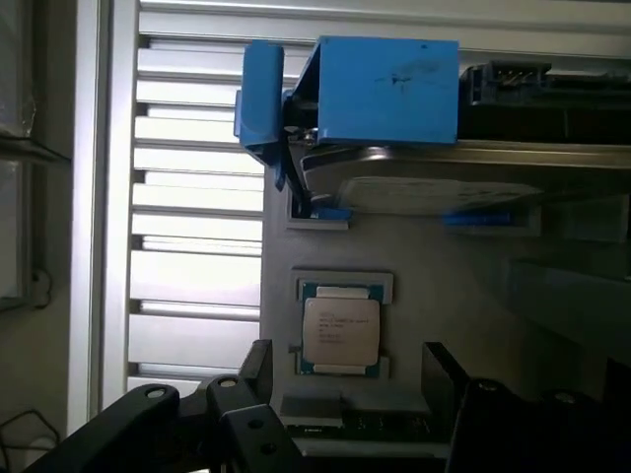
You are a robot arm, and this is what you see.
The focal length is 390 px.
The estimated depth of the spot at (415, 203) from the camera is 16.1cm.
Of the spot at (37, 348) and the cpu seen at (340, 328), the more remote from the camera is the spot at (37, 348).
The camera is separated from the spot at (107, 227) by 23.6cm.
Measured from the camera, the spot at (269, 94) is 6.6cm away.
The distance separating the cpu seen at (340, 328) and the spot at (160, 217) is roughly 12.6cm.
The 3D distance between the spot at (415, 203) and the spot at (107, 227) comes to 18.4cm.
